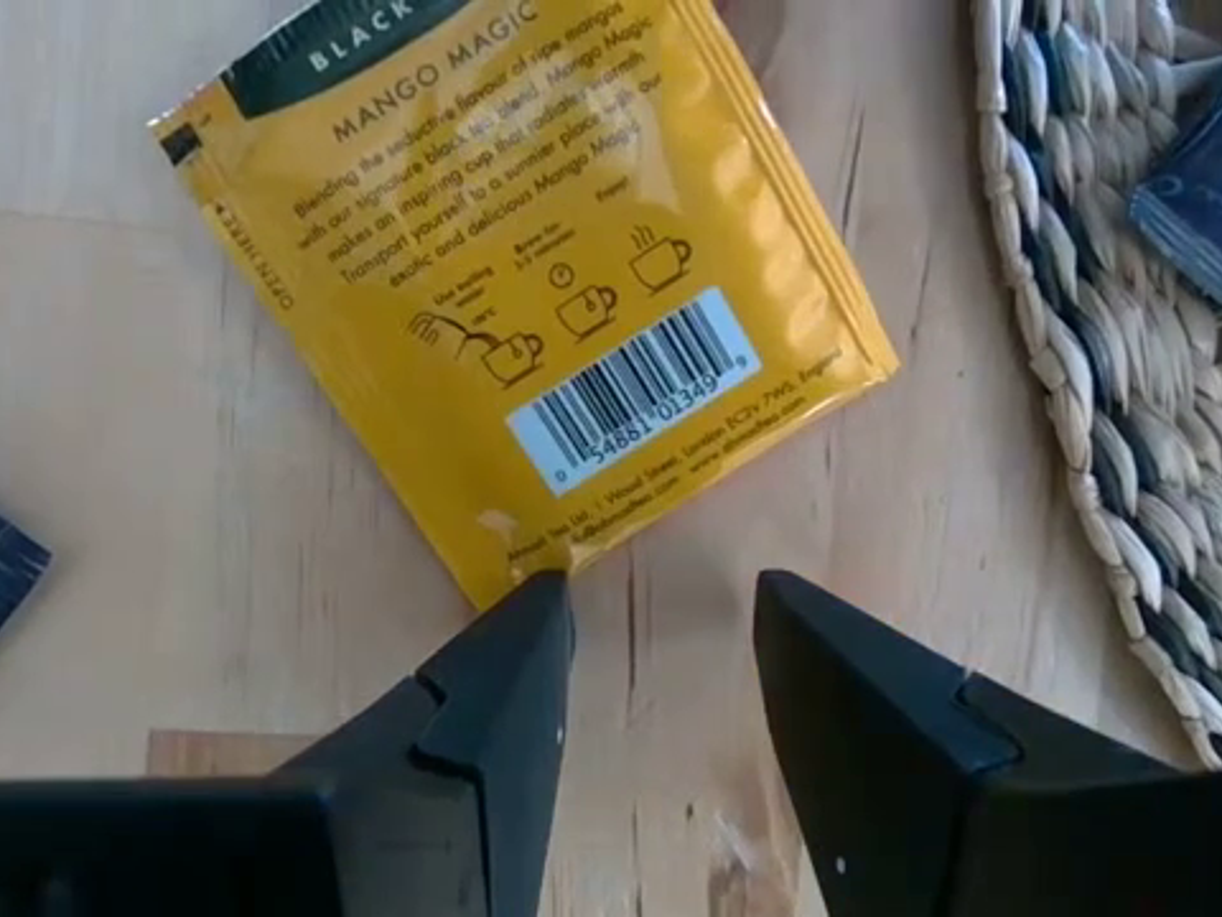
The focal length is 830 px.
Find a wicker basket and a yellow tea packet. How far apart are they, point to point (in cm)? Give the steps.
Wicker basket: at (1154, 436), depth ≈ 11.1 cm
Yellow tea packet: at (525, 281), depth ≈ 9.2 cm
Offset in the image plane ≈ 8.5 cm
Depth offset = 11.1 - 9.2 = 1.9 cm
Total distance = √(offset in the image plane² + depth offset²) = √(8.5² + 1.9²) = 8.7 cm
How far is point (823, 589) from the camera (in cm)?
9.9
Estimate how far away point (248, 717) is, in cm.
9.8
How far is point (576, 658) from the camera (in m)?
0.104
